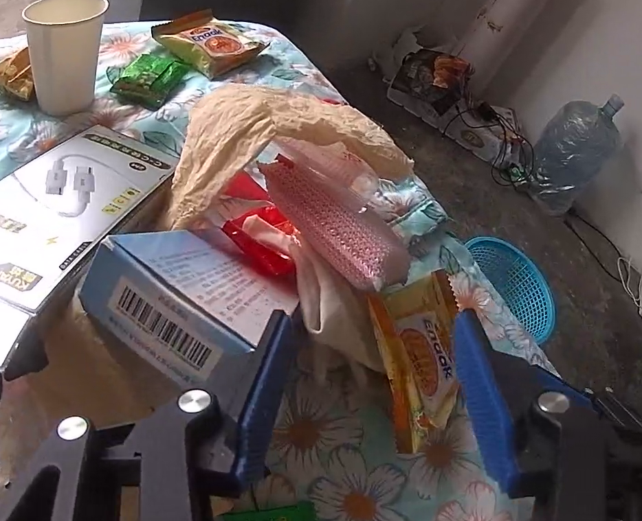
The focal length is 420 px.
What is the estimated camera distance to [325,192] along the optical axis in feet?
0.708

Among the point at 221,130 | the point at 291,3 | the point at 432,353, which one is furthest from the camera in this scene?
the point at 291,3

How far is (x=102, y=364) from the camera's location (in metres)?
0.135

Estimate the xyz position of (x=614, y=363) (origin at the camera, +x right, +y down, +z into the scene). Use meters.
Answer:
(0.913, 0.354, 1.081)

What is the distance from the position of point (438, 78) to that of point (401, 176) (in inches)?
45.39

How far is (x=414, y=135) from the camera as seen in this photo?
4.396 ft

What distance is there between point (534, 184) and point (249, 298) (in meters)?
1.466

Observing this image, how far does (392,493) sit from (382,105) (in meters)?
1.335

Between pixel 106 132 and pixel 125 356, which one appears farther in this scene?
pixel 106 132

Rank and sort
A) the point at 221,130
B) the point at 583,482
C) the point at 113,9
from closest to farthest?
the point at 583,482
the point at 221,130
the point at 113,9

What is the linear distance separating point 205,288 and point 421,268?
0.228m

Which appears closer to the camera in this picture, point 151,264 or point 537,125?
point 151,264

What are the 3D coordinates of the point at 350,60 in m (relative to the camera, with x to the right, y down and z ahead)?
(0.096, -0.732, 1.425)

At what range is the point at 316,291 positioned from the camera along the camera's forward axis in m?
0.225

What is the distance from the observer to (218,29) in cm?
40.1

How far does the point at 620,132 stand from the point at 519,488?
169.2cm

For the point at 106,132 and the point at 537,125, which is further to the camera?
the point at 537,125

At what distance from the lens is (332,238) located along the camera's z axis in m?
0.206

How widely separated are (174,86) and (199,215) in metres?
0.197

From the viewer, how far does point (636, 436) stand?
0.063m

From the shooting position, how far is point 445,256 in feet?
1.171

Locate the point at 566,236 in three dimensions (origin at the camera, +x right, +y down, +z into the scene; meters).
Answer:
(0.886, -0.073, 1.353)

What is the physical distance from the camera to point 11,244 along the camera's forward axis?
138 mm
